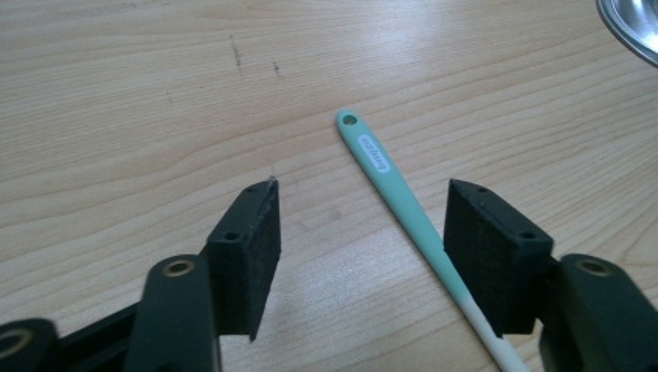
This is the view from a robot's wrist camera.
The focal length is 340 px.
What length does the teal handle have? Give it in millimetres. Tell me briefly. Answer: Best guess, 108 millimeters.
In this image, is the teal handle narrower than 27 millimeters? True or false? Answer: True
